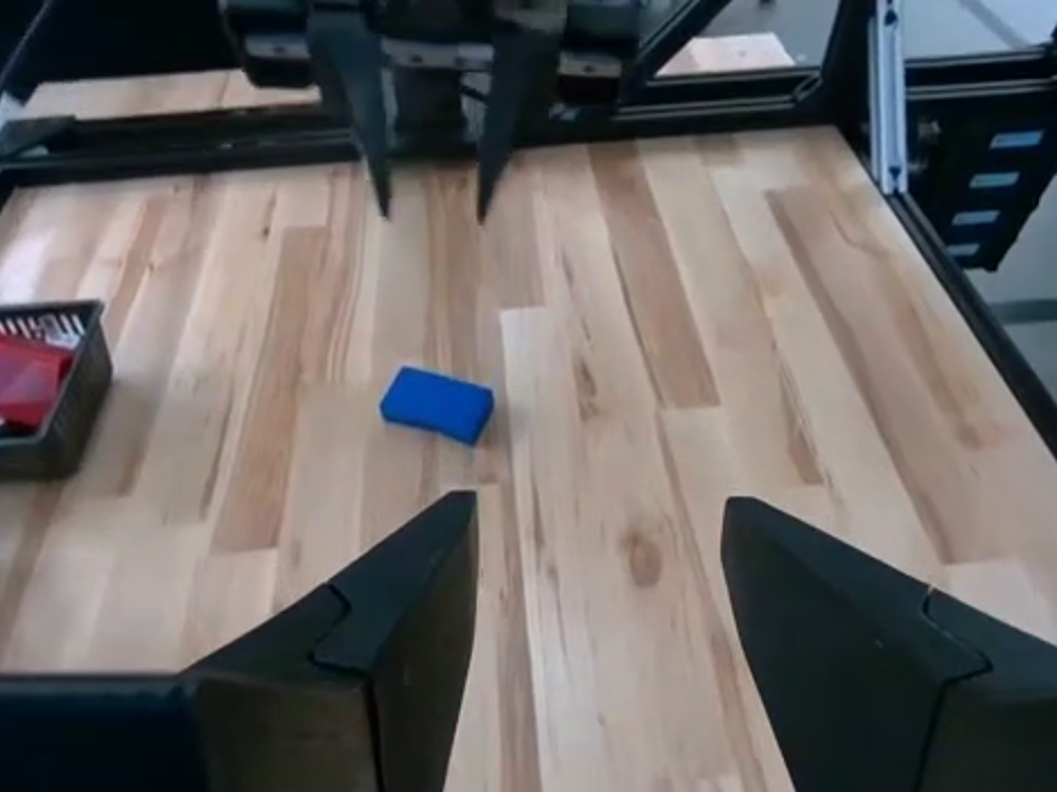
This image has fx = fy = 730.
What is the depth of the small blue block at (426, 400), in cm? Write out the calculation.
Real size ≈ 6.5 cm
Edges: (388, 390), (488, 418)
Size in the image = √((488 - 388)² + (418 - 390)²) = 104 px
Distance from the camera = focal length × real size / size in the image = 730 × 6.5 / 104 = 45.6 cm
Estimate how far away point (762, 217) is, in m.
0.573
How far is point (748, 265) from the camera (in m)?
0.539
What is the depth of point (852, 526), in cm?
39.9
